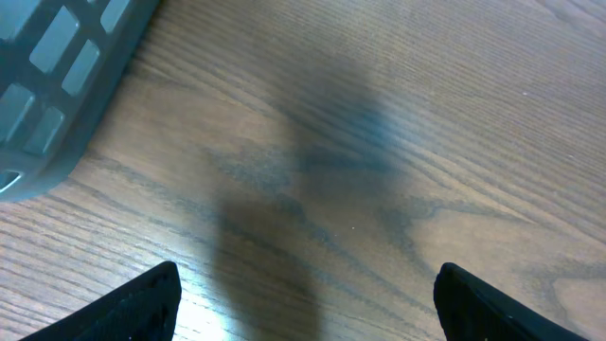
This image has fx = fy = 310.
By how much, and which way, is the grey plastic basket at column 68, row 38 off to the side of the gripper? left 4.0 in
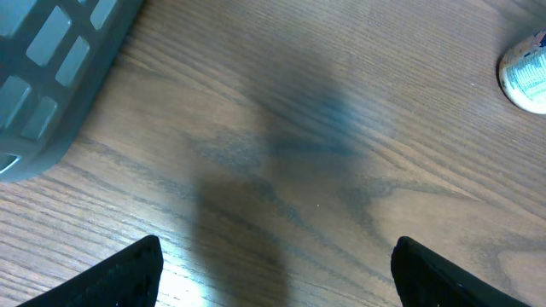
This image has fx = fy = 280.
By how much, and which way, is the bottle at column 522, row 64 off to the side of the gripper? right 8.0 in
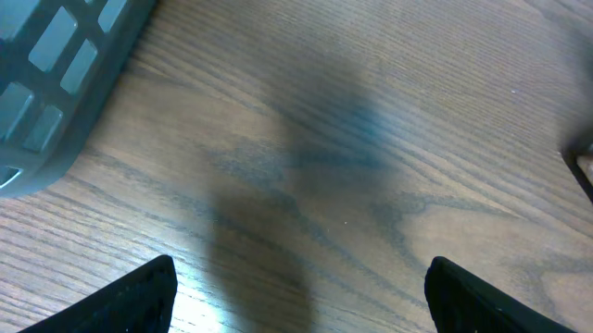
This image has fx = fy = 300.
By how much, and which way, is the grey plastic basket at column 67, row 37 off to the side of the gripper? left 4.0 in
